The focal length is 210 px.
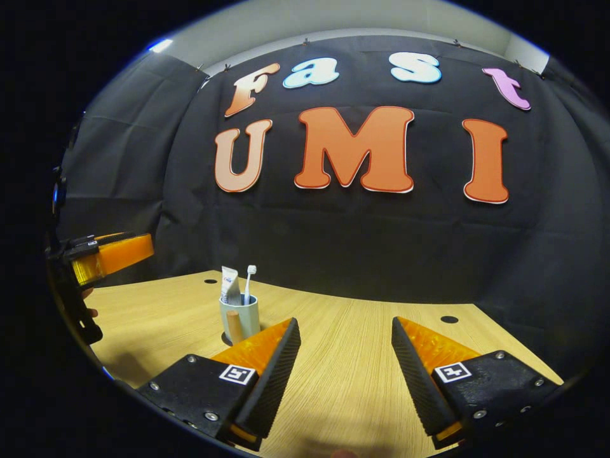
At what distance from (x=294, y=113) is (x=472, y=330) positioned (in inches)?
36.61

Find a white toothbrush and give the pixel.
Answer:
(250, 271)

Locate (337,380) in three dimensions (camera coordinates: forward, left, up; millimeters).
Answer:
(223, -34, -257)

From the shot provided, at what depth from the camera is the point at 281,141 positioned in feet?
2.222

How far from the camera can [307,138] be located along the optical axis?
2.067ft

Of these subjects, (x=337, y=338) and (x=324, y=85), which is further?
(x=324, y=85)

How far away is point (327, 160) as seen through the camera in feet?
2.019

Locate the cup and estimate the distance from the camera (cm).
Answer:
(244,314), 32.2 cm

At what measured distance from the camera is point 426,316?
42.3 cm

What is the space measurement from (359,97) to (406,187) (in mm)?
389

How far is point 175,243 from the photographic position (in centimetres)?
84.7

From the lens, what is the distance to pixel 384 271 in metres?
0.586

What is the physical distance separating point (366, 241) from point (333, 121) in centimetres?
45.7

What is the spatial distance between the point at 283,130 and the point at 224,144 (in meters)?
0.314

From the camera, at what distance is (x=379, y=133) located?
1.730 feet

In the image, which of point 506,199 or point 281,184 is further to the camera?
point 281,184

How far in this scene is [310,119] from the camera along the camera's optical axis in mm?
617

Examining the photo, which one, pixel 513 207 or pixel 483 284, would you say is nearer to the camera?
pixel 513 207

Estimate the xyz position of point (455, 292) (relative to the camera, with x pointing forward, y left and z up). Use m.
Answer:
(0.488, -0.467, -0.231)
